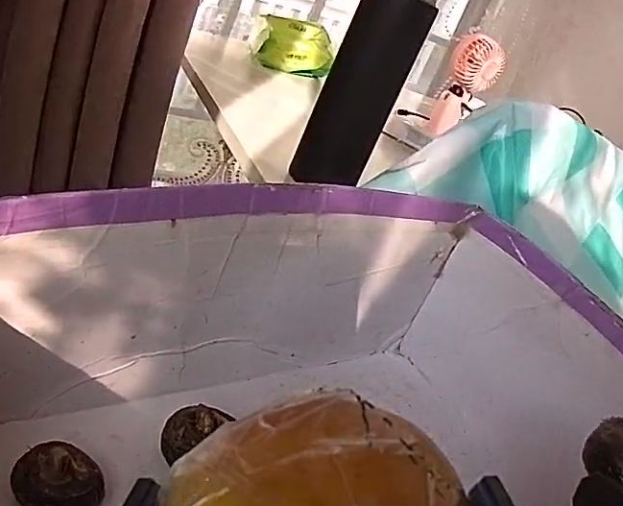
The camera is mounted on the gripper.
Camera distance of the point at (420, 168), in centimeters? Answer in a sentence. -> From the viewpoint of this photo, the point at (420, 168) is 35.5 cm away.
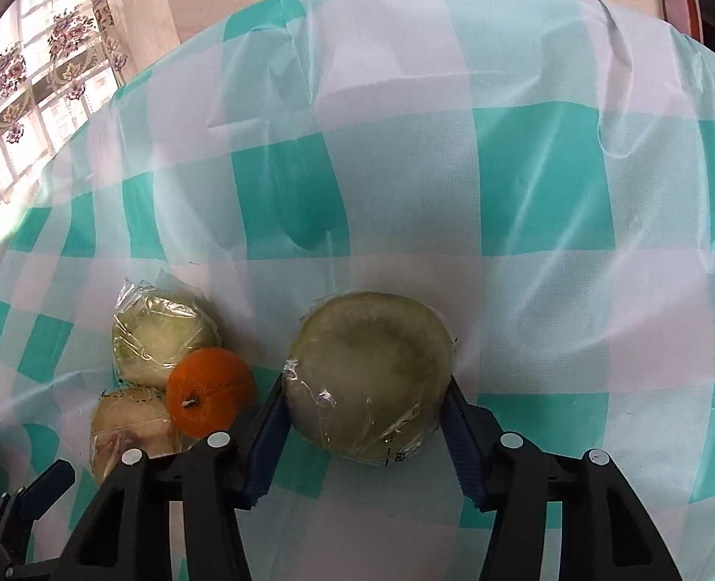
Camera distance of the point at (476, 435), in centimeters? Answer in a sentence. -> From the viewpoint of this photo, the point at (476, 435) is 7.6 cm away.
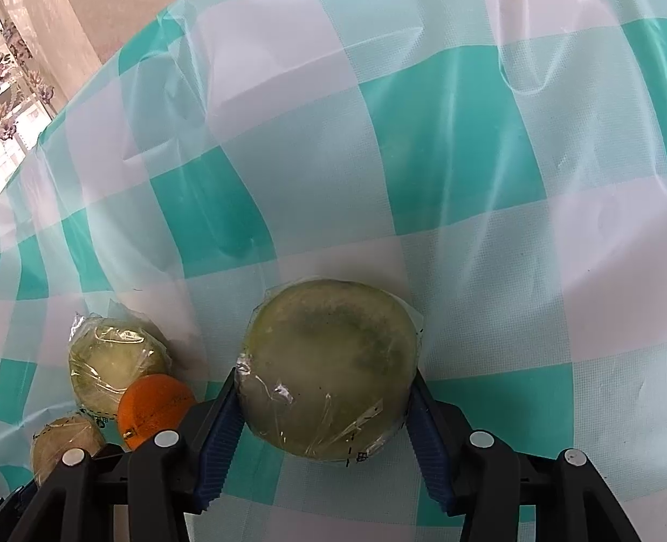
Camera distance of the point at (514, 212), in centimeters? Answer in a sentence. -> From the viewpoint of this photo, the point at (514, 212) is 9.8 cm away.
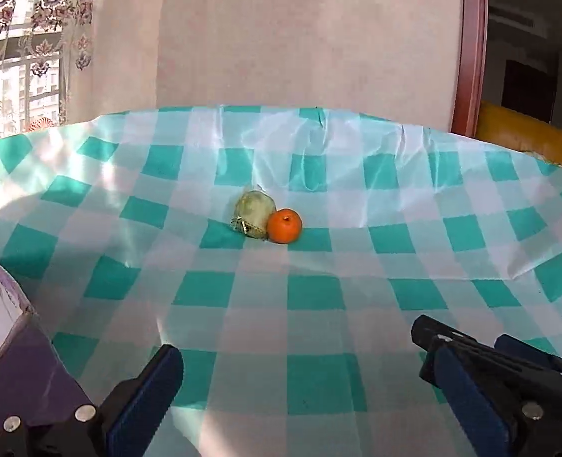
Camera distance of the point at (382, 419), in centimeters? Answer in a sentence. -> From the viewpoint of this photo, the point at (382, 419) is 17.7 cm away.
